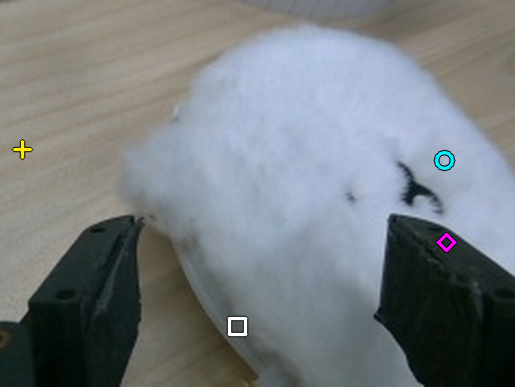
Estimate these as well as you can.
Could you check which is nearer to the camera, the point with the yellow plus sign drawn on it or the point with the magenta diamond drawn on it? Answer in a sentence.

The point with the magenta diamond drawn on it sits closer.

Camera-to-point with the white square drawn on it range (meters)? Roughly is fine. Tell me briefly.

Close to 0.12m.

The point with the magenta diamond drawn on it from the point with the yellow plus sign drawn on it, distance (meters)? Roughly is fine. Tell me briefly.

Looks like 0.12m.

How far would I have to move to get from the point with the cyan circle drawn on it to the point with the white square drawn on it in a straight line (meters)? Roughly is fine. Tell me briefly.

roughly 0.09m

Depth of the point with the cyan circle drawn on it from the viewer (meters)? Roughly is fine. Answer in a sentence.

I'd estimate 0.16m.

